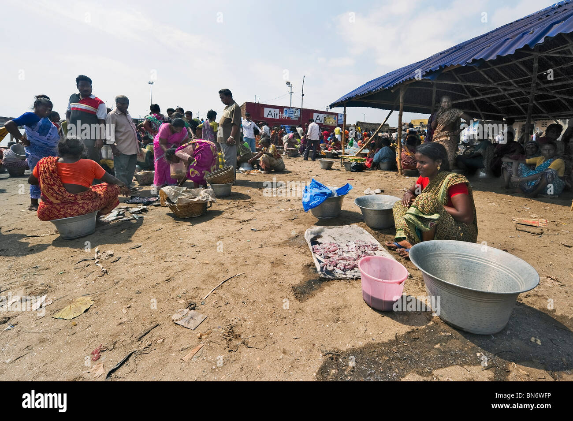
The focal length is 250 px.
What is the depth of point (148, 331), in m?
1.959
